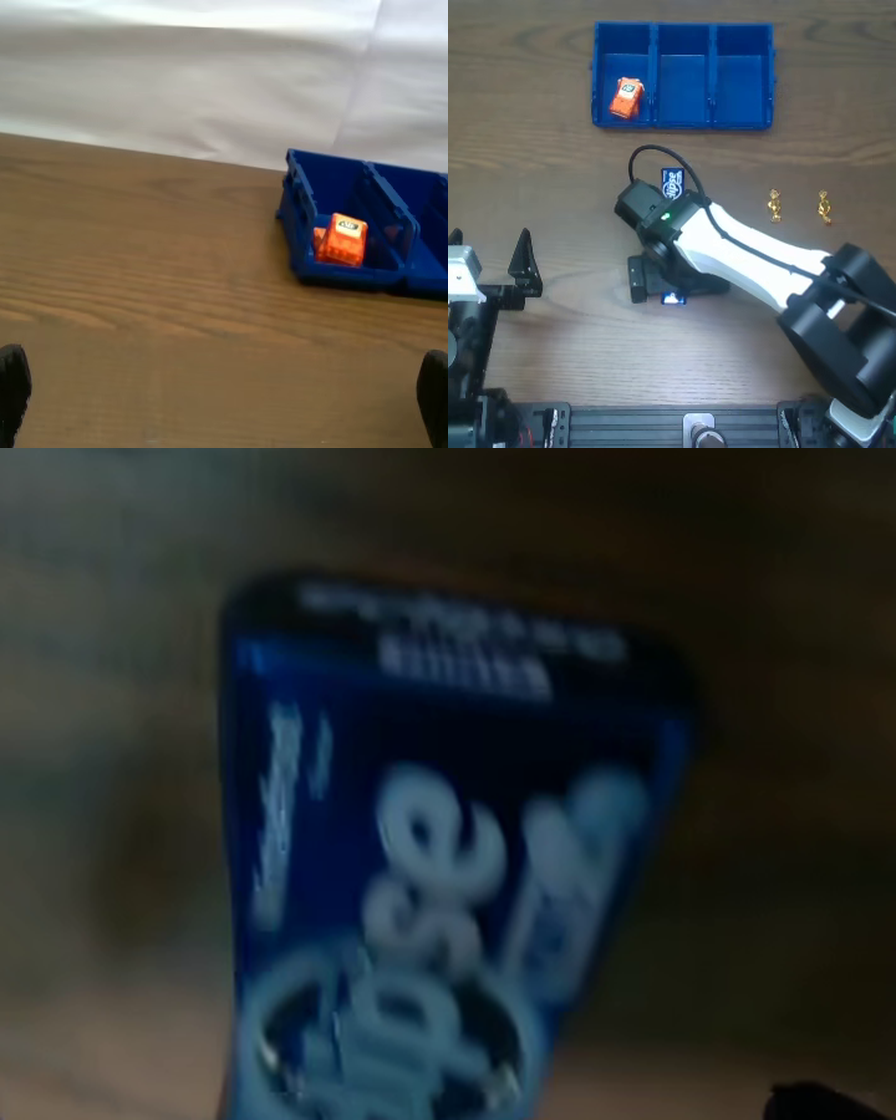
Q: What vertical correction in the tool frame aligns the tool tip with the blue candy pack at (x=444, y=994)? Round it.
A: 2 centimeters up
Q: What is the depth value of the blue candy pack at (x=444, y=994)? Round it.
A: around 9 centimeters
